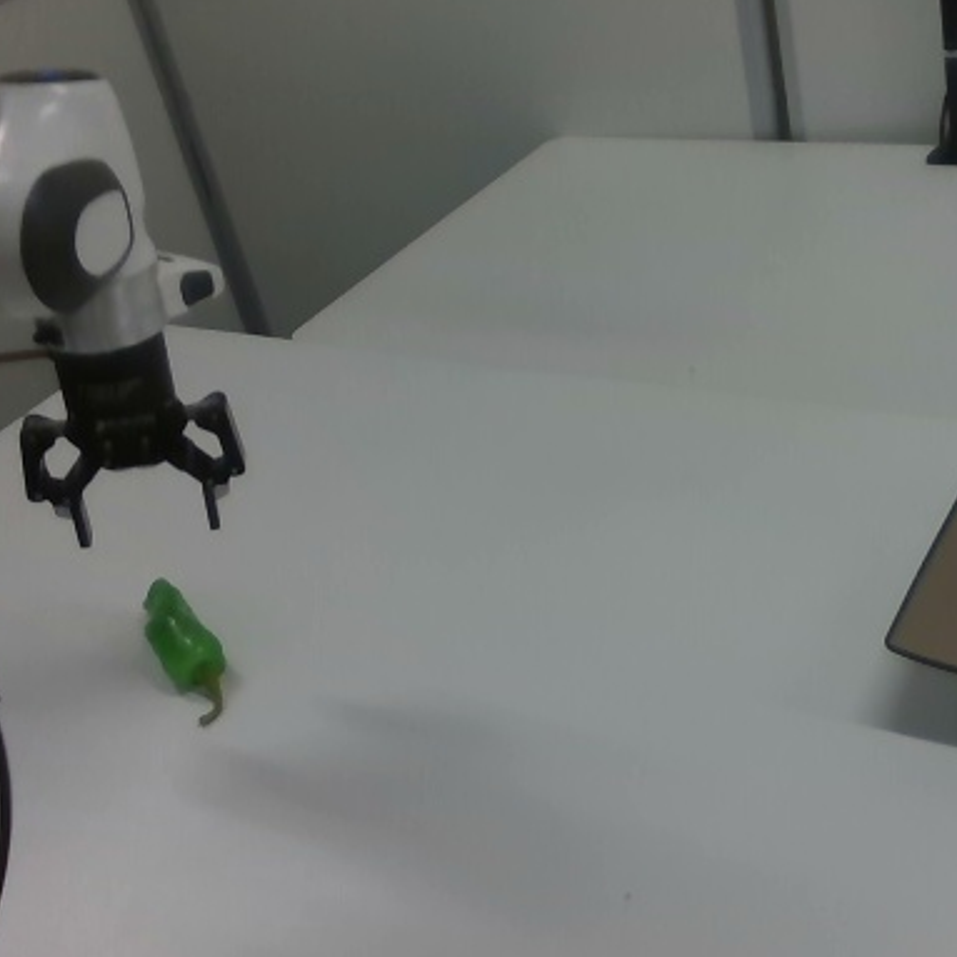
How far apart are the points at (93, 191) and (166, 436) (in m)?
0.226
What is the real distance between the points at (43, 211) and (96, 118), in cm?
9.8
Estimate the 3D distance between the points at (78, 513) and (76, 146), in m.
0.296
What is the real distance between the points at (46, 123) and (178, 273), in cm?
15.6
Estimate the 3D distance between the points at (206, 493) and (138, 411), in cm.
9.4
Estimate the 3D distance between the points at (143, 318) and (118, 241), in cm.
8.9
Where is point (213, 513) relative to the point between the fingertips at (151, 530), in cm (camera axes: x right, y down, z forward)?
5.0, -1.4, -0.8
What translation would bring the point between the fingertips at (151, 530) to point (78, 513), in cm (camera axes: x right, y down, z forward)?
-4.3, -1.4, -3.2
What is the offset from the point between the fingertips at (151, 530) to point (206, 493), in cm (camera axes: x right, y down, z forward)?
4.7, -2.9, -1.7
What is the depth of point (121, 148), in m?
0.991
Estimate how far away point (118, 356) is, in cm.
105.0
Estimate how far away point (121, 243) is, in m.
0.963
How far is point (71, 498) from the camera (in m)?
1.109
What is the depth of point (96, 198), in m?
0.929
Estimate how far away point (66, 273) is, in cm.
91.5
